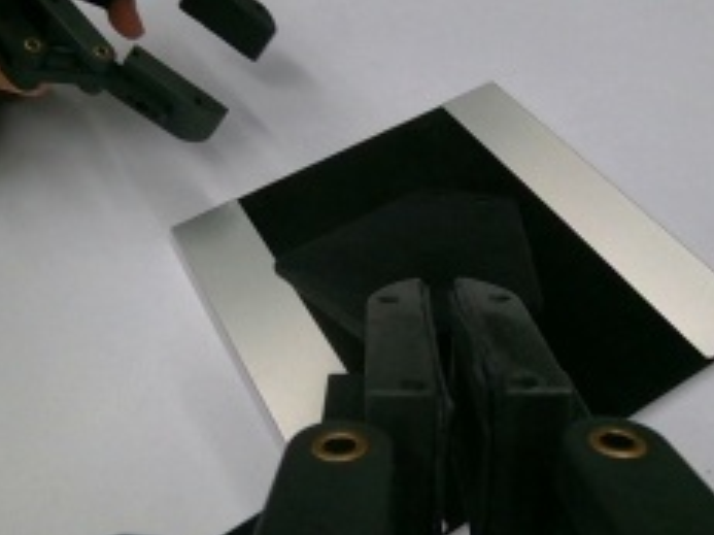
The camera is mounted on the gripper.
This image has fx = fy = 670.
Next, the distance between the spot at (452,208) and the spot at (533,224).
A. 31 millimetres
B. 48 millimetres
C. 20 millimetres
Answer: A
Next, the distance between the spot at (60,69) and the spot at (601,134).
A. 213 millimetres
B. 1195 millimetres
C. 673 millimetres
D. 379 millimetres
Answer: A
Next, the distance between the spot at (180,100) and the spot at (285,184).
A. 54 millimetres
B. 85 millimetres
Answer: A
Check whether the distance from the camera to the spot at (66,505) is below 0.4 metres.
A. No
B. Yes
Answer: B
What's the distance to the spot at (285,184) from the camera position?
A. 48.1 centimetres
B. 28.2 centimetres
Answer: B
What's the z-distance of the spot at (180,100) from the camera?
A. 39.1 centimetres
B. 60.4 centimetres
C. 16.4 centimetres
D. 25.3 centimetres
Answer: D
